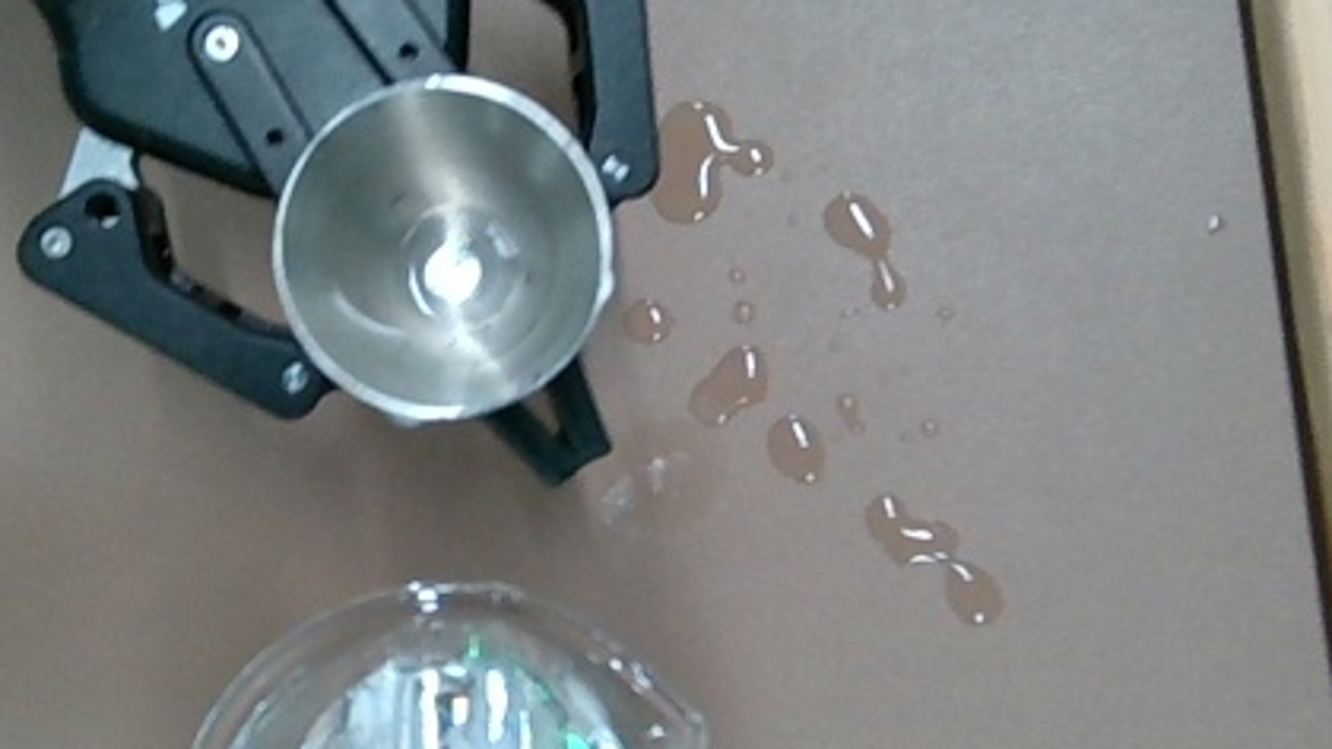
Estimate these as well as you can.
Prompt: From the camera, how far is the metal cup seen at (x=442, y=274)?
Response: Maybe 17.0 centimetres.

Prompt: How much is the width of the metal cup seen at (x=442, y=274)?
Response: Best guess: 4.4 centimetres.

